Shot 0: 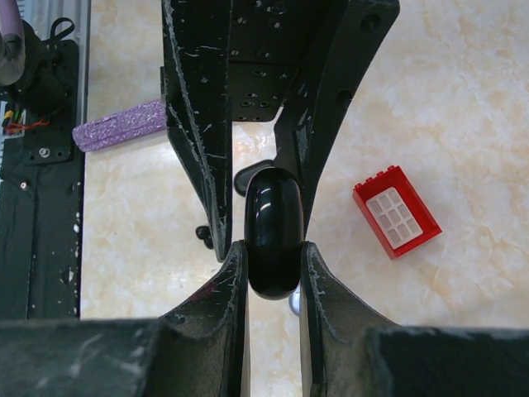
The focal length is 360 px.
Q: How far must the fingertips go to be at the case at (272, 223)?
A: 2.0 centimetres.
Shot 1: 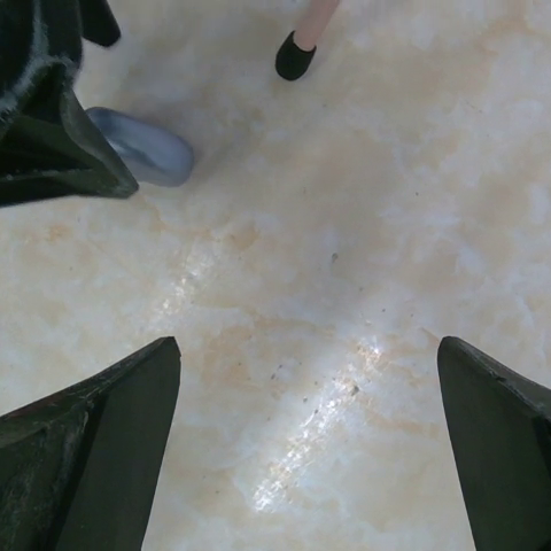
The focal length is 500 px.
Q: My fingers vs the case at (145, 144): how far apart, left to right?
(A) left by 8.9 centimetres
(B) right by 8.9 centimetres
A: A
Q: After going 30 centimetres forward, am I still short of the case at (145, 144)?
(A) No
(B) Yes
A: A
